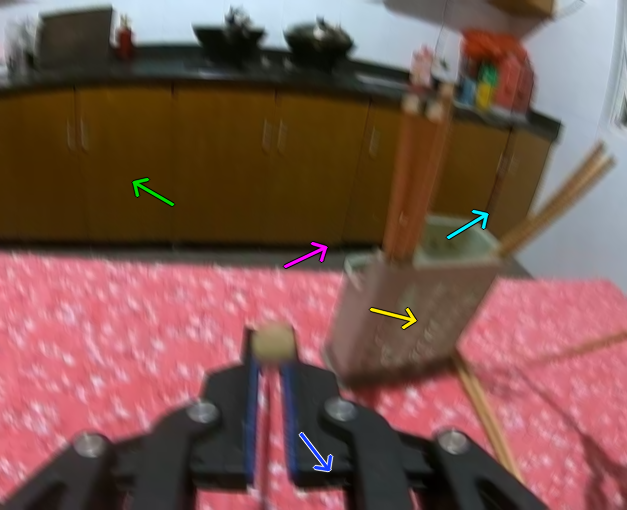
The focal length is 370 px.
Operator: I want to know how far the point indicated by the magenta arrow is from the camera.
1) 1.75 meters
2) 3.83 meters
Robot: 1
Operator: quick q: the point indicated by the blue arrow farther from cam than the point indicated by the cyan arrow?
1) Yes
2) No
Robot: 2
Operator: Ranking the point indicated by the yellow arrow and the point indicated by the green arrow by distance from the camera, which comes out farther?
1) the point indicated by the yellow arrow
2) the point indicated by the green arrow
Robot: 2
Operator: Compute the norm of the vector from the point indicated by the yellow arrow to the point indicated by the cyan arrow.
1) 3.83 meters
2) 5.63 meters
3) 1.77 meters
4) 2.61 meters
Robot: 3
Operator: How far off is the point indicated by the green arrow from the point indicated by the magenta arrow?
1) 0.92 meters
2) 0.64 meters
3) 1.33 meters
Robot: 1
